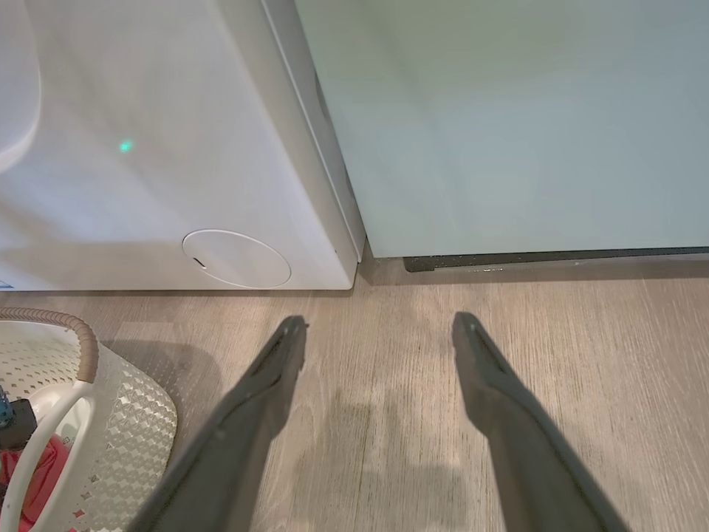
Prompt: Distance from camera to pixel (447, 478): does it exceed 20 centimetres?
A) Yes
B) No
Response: A) Yes

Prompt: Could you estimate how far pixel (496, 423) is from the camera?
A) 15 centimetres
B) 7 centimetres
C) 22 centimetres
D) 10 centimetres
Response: B) 7 centimetres

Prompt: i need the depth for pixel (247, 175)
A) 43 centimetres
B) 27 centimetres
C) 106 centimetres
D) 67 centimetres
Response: B) 27 centimetres

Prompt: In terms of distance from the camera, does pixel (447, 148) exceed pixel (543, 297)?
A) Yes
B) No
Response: B) No

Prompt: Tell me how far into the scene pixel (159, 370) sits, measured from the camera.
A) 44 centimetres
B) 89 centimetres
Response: A) 44 centimetres

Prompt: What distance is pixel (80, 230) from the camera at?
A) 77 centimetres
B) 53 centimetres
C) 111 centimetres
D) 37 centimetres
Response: D) 37 centimetres

